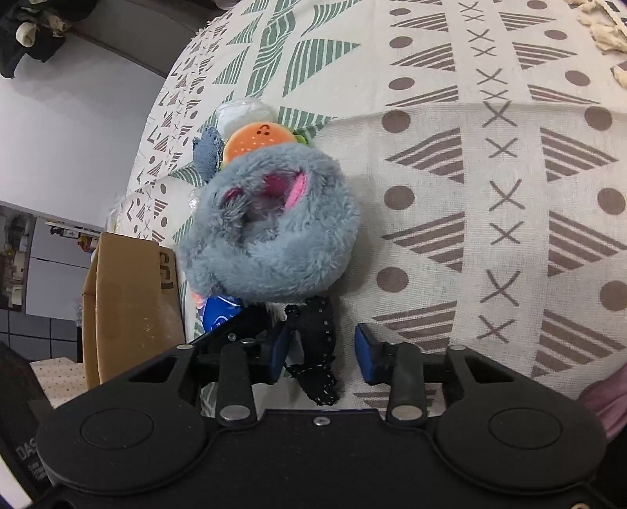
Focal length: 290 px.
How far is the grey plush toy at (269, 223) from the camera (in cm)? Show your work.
True size ≈ 7.3 cm
Edge pixels: (268, 302), (271, 146)
Size in the image = √((271 - 268)² + (302 - 146)²) = 156 px
Distance from the camera = focal length × true size / size in the image = 290 × 7.3 / 156 = 13.6 cm
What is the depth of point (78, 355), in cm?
209.6
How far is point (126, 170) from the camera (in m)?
1.167
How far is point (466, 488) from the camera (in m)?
0.033
